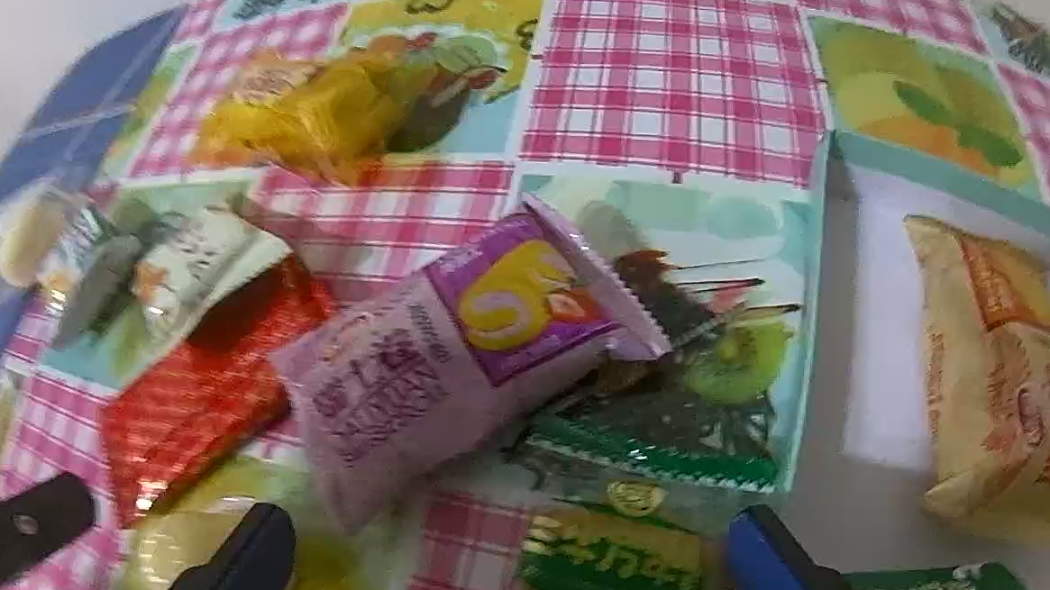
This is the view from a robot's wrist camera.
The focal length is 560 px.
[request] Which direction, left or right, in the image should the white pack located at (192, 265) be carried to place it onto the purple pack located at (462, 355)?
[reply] Right.
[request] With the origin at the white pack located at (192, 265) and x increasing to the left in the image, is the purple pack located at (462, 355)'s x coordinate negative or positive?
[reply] Negative.
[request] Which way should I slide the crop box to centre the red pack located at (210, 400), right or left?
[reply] Left.
